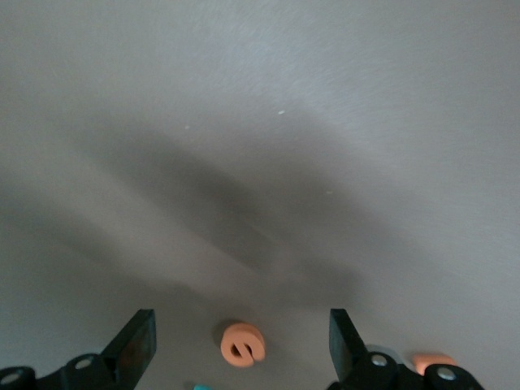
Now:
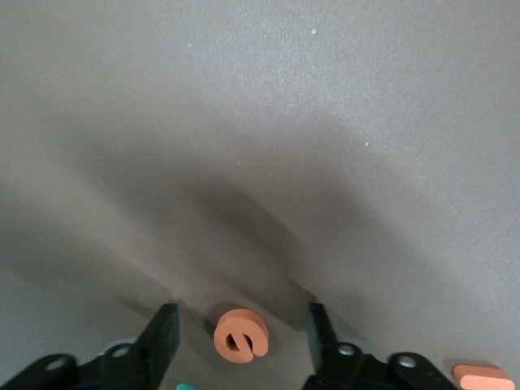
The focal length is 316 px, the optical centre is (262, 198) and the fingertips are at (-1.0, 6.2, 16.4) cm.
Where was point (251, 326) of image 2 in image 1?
[250, 337]
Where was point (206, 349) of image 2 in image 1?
[215, 356]
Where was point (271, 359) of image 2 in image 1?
[269, 362]
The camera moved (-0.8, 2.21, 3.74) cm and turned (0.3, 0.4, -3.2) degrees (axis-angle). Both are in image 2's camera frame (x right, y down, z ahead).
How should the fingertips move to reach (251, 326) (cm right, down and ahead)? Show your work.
In image 1: (250, 337)
Lens distortion: small
Corrected for the turn = (250, 337) rotated by (-0.3, -0.4, 3.2) degrees = (240, 338)
Shift in y = 338 - 326 = 12 px
Pixels from centre = 338 - 198 = 140 px
Depth = (focal length * move down - pixels from centre * move ahead) / shift = (316 * 2.21 - 140 * 3.74) / 12 = (698.36 - 523.6) / 12 = 174.76 / 12 = 14.6 cm
Right of the camera = (x - centre x) * depth / focal length = (251 - 262) * 14.6 / 316 = -0.5 cm
Down from the camera = (y - centre y) * depth / focal length = (326 - 198) * 14.6 / 316 = 5.9 cm
Offset = (right, down, depth) - fingertips = (-0.5, 5.9, 14.6) - (-1.0, 6.2, 16.4) = (0.5, -0.3, -1.8) cm
Between the fingers? yes
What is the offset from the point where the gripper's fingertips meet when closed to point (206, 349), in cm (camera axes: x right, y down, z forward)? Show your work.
In image 1: (215, 356)
Lens distortion: small
Corrected for the turn = (215, 356) rotated by (-0.3, -0.4, 3.2) degrees = (204, 355)
Shift in y = 355 - 349 = 6 px, too small to triangulate
Depth: about 16.0 cm
Right of the camera = (x - centre x) * depth / focal length = (206 - 262) * 16.0 / 316 = -2.8 cm
Down from the camera = (y - centre y) * depth / focal length = (349 - 198) * 16.0 / 316 = 7.6 cm
Offset = (right, down, depth) - fingertips = (-2.8, 7.6, 16.0) - (-1.0, 6.2, 16.4) = (-1.8, 1.4, -0.4) cm
Between the fingers? maybe
